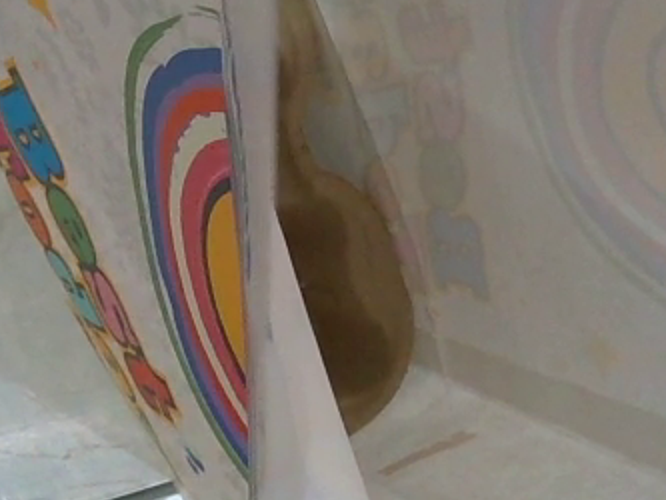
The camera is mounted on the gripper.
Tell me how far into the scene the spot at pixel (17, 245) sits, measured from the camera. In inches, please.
10.9 in
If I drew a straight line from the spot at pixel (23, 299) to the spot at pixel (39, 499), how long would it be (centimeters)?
8.0 cm
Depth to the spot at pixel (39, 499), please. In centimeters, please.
29.0 cm
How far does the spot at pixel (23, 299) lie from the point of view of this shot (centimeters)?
28.0 cm
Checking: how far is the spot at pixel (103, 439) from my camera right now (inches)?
11.8 in
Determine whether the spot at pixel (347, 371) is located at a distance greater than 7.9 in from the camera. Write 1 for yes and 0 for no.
1
